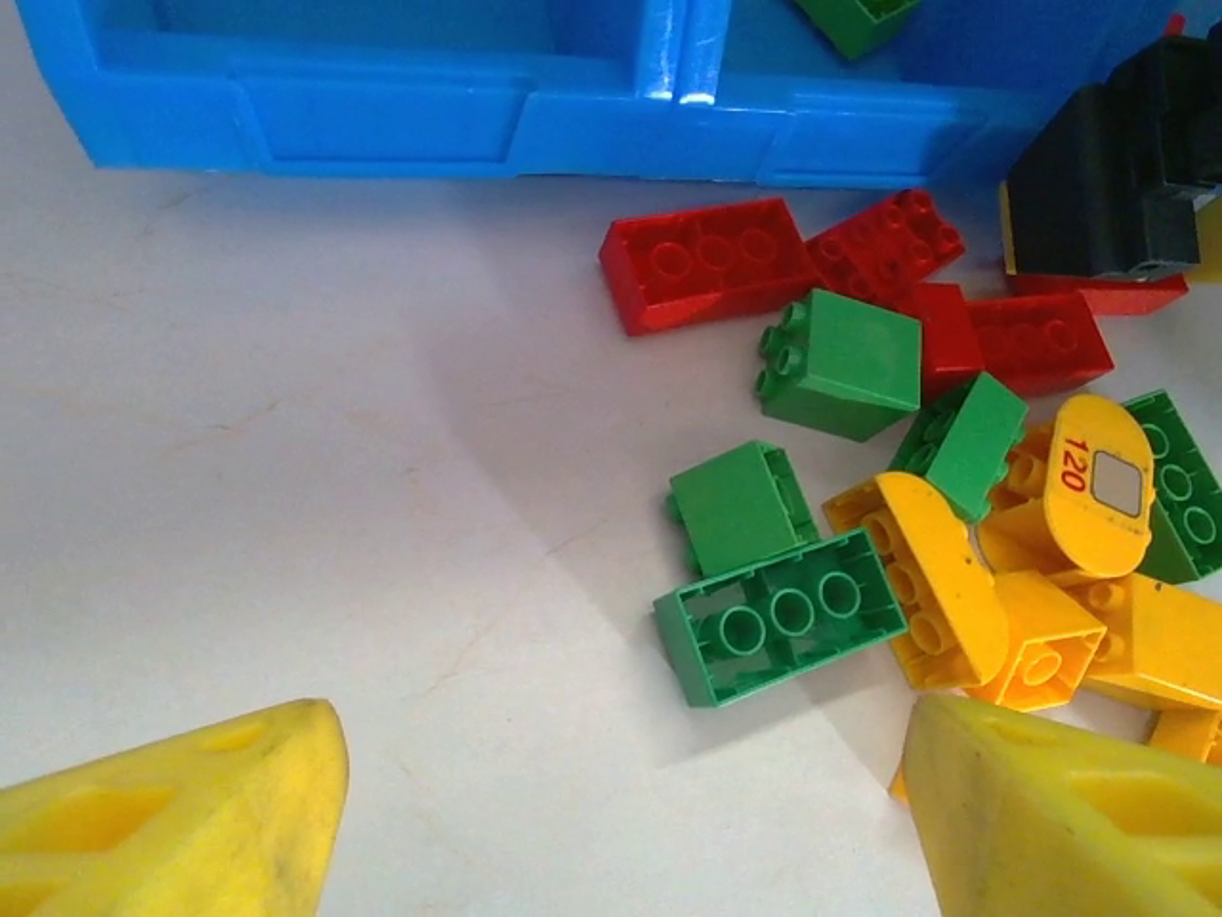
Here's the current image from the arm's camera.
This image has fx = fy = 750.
The depth of the green brick located at [957, 444] is 23 centimetres.
The breadth of the green lego located at [842, 358] is about 5 centimetres.
The estimated width of the red lego located at [715, 262] is 4 centimetres.
In camera coordinates, the green lego located at [842, 358] has a depth of 23 centimetres.
Along its longest axis, the red lego located at [715, 262] measures 7 centimetres.
In this image, the depth of the red lego located at [715, 262] is roughly 24 centimetres.
